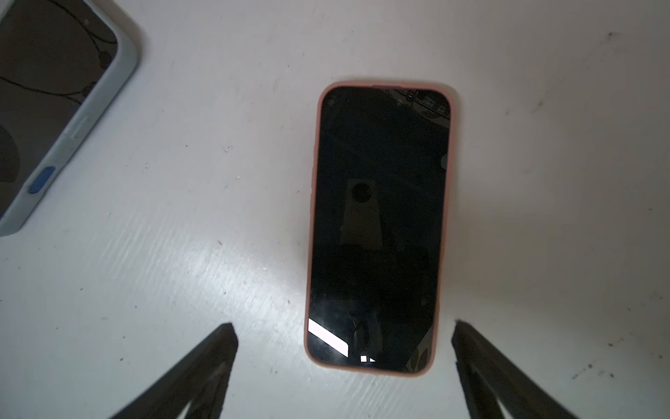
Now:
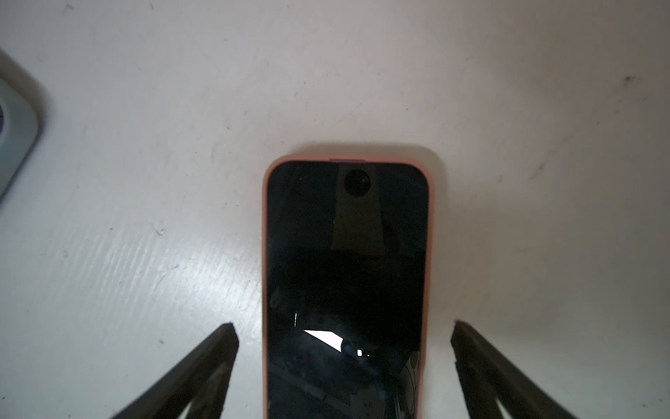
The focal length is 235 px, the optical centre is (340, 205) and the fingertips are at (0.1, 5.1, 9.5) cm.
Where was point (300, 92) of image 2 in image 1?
[348, 39]
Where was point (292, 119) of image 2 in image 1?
[341, 59]
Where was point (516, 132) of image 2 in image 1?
[518, 74]
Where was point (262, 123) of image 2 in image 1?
[317, 61]
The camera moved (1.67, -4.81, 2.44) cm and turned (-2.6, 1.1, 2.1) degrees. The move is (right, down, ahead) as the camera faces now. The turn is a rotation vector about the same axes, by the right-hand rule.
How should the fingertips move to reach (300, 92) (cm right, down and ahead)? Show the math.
In image 1: (348, 39)
Lens distortion: small, but non-square pixels can throw off triangulation
Depth by eye ≈ 10.8 cm
Right of the camera ≈ -1.8 cm
Down from the camera ≈ -4.8 cm
Offset = (right, down, depth) - fingertips = (-1.8, -4.8, 10.8) - (0.1, 5.1, 9.5) = (-1.9, -9.9, 1.3) cm
Between the fingers? no
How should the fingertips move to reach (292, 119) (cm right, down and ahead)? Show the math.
In image 1: (341, 59)
Lens distortion: small, but non-square pixels can throw off triangulation
Depth by eye ≈ 10.9 cm
Right of the camera ≈ -2.2 cm
Down from the camera ≈ -3.7 cm
Offset = (right, down, depth) - fingertips = (-2.2, -3.7, 10.9) - (0.1, 5.1, 9.5) = (-2.3, -8.8, 1.4) cm
Between the fingers? no
